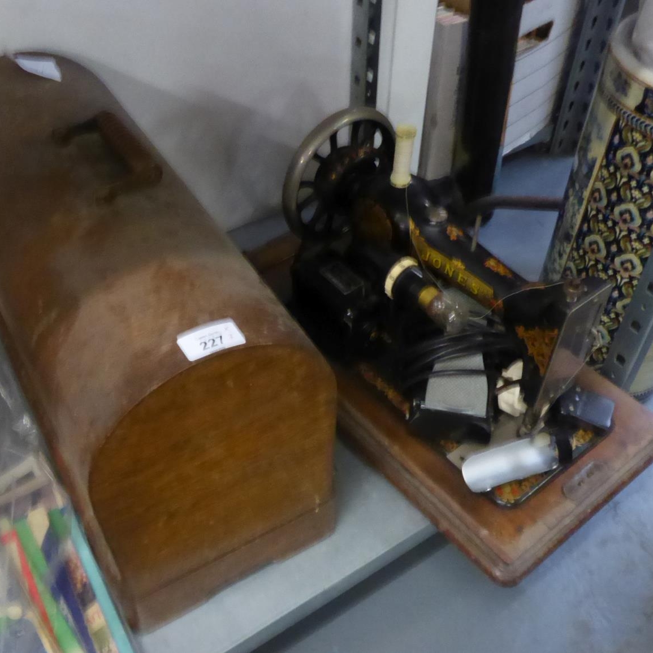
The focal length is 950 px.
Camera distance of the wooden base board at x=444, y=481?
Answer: 83.9 centimetres
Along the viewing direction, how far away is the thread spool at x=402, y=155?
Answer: 83.5 centimetres
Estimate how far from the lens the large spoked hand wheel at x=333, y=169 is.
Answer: 88.8 centimetres
